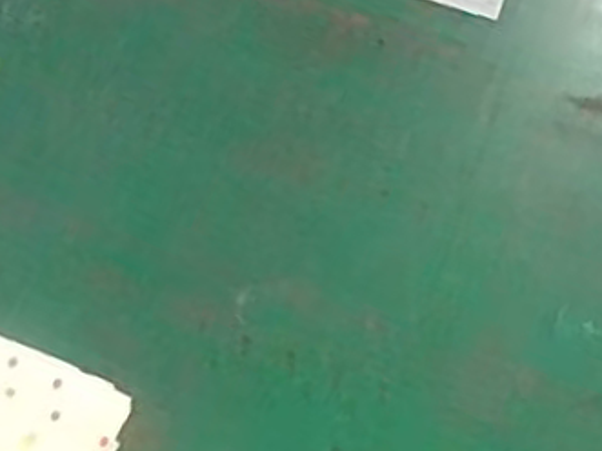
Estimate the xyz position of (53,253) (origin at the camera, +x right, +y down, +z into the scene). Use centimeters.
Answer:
(-16.1, 1.8, 73.1)

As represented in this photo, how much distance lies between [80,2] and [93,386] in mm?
362

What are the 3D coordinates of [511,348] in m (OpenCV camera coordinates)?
(0.132, 0.076, 0.712)

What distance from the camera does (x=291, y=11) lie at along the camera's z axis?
2.956 feet

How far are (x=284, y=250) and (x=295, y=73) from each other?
0.17 meters

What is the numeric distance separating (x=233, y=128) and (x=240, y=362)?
7.73 inches

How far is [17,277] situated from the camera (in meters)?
0.72

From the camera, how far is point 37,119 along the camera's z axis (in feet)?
2.62

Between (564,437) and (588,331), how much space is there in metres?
0.08

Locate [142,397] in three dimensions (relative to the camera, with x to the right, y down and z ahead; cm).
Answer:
(-9.4, 10.1, 67.5)

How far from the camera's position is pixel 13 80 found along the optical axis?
2.682ft

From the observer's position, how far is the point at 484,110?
0.85 meters

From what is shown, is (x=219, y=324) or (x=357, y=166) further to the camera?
(x=357, y=166)

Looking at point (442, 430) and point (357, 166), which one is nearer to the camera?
point (442, 430)

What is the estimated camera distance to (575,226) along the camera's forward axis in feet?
2.59

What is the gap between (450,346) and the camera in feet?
2.31

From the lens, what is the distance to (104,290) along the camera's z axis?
2.355 ft

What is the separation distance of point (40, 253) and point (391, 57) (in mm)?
320

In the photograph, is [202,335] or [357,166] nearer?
[202,335]

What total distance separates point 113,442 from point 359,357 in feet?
0.52

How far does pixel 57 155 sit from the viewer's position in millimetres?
783
